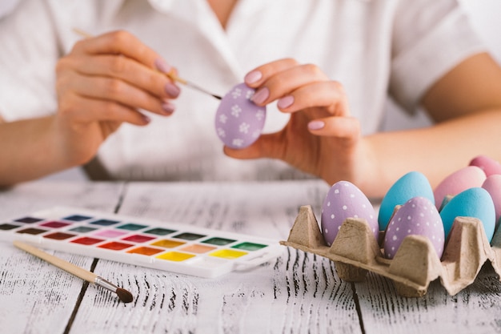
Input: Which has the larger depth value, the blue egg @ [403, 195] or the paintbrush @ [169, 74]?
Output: paintbrush
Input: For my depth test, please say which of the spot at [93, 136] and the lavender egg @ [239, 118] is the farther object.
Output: spot at [93, 136]
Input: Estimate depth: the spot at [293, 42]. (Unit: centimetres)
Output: 114.8
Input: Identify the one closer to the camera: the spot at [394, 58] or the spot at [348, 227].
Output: spot at [348, 227]
